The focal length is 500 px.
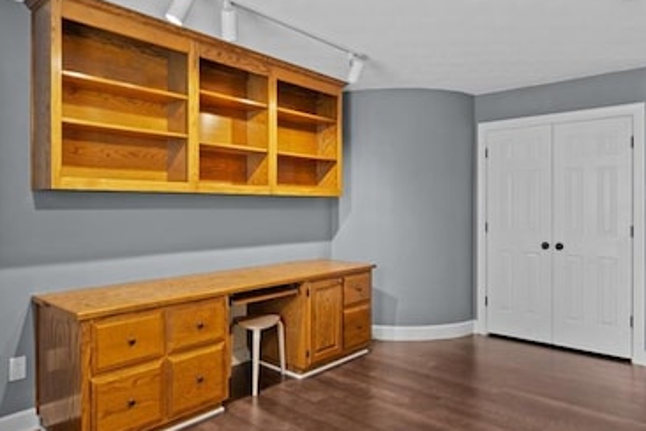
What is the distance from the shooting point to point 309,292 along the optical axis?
3.66 m

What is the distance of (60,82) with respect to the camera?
8.74ft

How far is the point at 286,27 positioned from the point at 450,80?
188 cm

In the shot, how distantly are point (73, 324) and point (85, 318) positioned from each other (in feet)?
0.34

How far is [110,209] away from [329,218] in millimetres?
2201

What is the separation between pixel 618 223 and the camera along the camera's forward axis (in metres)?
4.12

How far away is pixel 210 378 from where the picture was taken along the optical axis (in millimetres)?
2960

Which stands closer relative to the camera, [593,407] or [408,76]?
[593,407]

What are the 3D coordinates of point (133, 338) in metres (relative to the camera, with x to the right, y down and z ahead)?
(-0.99, 0.63, 2.58)

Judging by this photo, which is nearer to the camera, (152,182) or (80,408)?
(80,408)

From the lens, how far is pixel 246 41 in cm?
333

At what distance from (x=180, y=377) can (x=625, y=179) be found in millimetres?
3728

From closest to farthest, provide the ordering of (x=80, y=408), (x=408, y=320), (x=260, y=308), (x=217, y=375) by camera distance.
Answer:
(x=80, y=408), (x=217, y=375), (x=260, y=308), (x=408, y=320)

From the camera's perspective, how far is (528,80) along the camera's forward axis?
4.34 m

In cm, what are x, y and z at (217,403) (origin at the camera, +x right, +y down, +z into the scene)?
(-64, 114, 302)

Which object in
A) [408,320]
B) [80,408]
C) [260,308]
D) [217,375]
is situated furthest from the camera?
[408,320]

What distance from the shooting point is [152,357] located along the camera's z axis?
105 inches

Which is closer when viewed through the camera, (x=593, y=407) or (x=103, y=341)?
(x=103, y=341)

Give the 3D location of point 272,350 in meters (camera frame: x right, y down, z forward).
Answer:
(-0.39, 1.04, 3.85)

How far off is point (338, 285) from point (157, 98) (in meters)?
1.91

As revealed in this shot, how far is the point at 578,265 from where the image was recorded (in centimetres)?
435

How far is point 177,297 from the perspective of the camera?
9.06 feet

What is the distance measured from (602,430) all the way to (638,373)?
4.14ft
